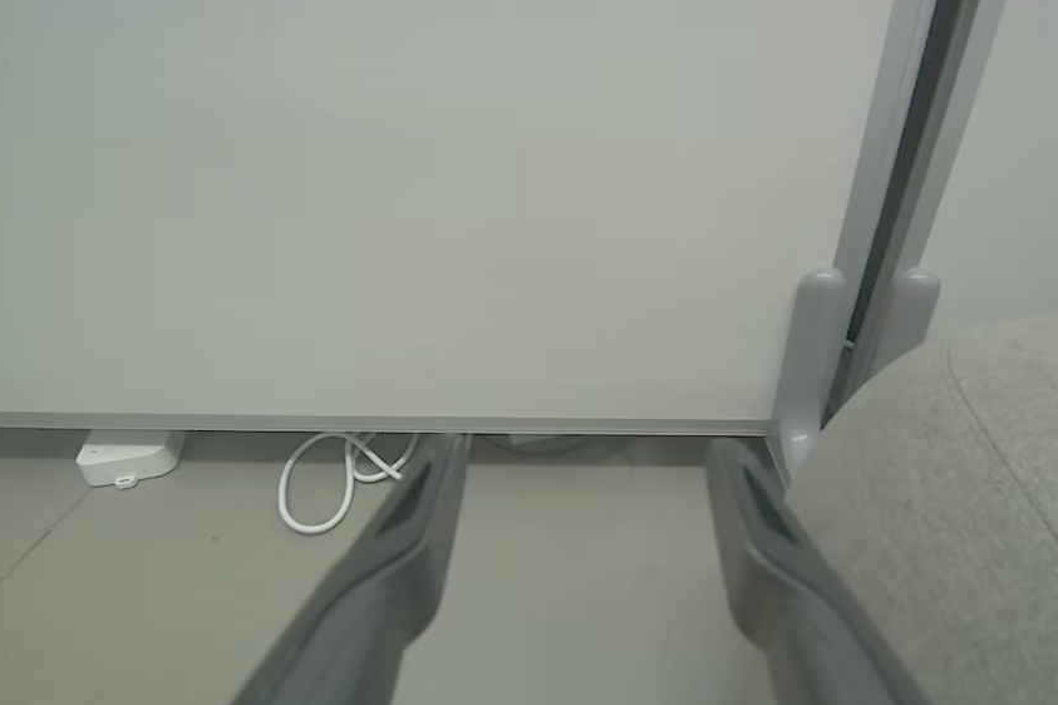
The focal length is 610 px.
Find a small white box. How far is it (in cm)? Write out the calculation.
Location: (124, 455)
Edges: (77, 458), (177, 460)
Apparent span = √((177 − 77)² + (460 − 458)²) = 100 px
Physical span ≈ 10.2 cm
Distance from the camera = focal length × physical span ÷ apparent span = 610 × 10.2 ÷ 100 = 62.2 cm
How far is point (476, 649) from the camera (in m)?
0.51
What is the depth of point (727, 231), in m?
0.50
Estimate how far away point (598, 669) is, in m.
0.49
